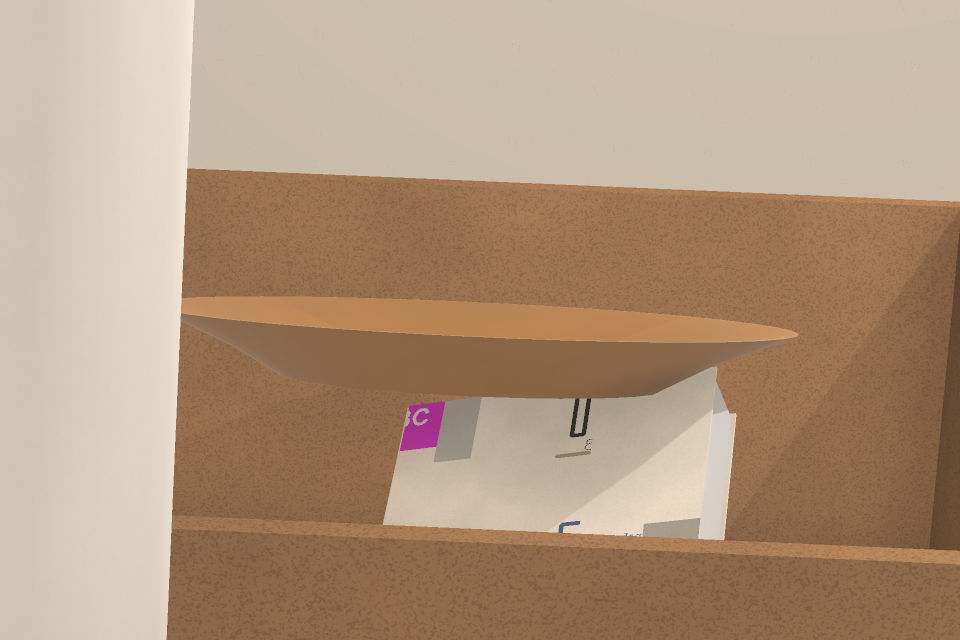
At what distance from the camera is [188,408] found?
3.486 ft

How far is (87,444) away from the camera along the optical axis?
0.475 meters

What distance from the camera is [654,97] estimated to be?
14.584 feet

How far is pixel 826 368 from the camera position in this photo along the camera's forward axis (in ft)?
3.444

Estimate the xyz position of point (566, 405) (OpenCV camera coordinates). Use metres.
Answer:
(0.031, 0.030, 0.896)

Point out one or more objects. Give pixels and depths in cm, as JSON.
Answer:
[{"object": "plate", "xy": [474, 354], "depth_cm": 81.0}]

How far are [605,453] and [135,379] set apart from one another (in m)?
0.406

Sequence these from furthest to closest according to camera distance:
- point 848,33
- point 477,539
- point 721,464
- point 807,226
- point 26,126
point 848,33 → point 807,226 → point 721,464 → point 477,539 → point 26,126

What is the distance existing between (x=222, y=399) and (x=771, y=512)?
23.7 cm

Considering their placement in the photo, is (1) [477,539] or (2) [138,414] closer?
(2) [138,414]

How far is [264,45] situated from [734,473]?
3489 mm

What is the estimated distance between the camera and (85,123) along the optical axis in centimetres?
46.8

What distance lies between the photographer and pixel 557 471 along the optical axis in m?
0.875

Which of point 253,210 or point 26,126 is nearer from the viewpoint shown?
point 26,126

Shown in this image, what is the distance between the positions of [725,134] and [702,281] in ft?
11.302

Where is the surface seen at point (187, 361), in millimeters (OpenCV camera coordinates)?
(-123, 17, 1057)

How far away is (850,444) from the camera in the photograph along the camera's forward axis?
3.474ft

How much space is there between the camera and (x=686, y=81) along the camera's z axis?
4.432 m
